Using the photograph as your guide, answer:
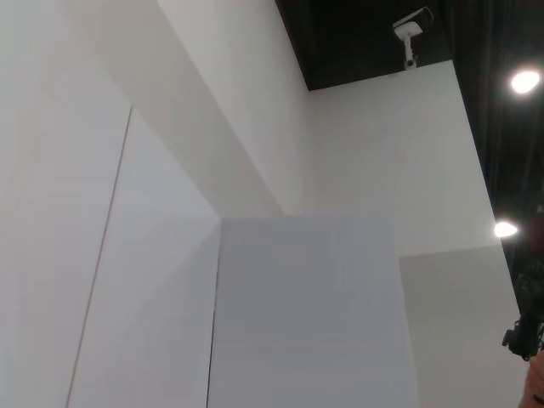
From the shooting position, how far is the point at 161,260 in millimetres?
912

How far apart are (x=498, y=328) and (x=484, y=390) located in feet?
0.743

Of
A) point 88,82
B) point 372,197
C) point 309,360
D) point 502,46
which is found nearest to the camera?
point 88,82

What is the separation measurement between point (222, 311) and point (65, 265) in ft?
1.571

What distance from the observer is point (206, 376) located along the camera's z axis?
1.012m

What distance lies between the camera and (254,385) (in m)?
0.996

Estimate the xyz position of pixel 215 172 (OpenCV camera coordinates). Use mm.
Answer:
(-133, -87, 1348)

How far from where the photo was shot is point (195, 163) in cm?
124.1

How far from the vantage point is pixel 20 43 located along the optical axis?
65.7 centimetres

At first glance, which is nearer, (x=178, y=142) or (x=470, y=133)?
(x=178, y=142)

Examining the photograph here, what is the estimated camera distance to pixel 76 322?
66.8 cm

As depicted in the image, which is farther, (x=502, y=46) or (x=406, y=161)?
(x=502, y=46)

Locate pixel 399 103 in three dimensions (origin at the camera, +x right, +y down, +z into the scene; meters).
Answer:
(0.645, -0.503, 2.532)

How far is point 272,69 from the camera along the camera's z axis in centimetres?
209.1

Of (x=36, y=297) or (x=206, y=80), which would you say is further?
(x=206, y=80)

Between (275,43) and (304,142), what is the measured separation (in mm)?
458

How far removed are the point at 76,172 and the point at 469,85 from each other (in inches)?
137.95

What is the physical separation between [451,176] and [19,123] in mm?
1939

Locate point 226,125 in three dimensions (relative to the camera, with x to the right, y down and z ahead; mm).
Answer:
(-115, -233, 1485)

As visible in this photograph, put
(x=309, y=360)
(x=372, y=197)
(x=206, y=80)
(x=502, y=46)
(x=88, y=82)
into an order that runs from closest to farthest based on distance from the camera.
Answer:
1. (x=88, y=82)
2. (x=309, y=360)
3. (x=206, y=80)
4. (x=372, y=197)
5. (x=502, y=46)

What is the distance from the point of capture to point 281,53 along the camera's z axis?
7.508 ft

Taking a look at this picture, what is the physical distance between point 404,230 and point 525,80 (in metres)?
1.803

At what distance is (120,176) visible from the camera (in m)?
0.828
